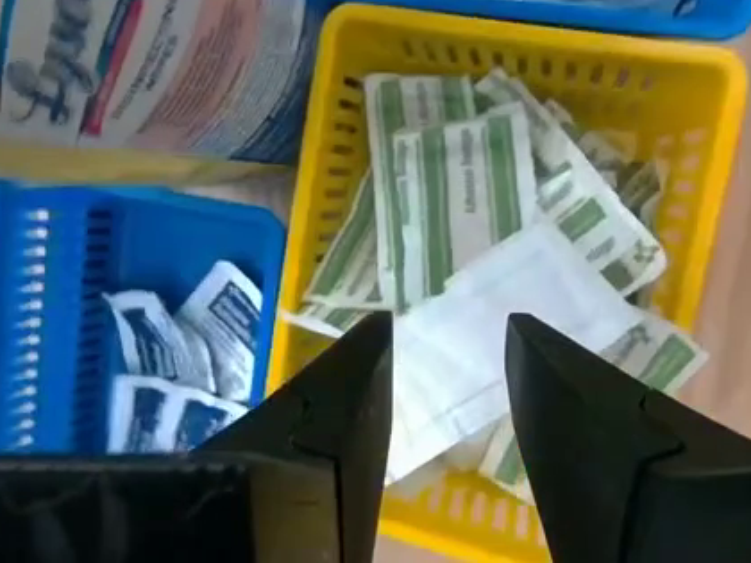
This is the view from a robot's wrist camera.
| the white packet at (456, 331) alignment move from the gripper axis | Right 0.3 centimeters / down 2.0 centimeters. |
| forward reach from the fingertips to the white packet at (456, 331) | 4.4 centimeters. |
